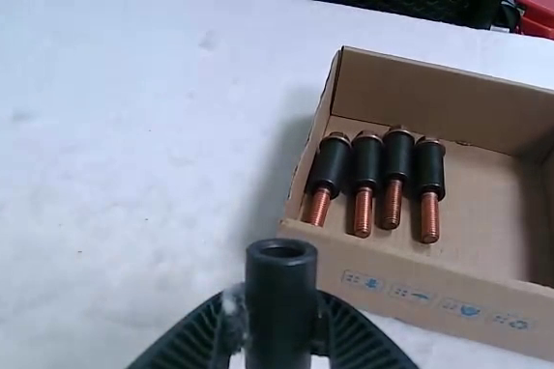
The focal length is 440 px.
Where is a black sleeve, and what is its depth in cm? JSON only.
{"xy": [280, 275], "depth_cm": 11.5}
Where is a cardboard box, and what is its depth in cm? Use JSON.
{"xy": [436, 300], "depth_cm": 18.6}
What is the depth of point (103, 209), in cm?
23.7
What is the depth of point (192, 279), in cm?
21.5
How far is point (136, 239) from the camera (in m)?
0.227
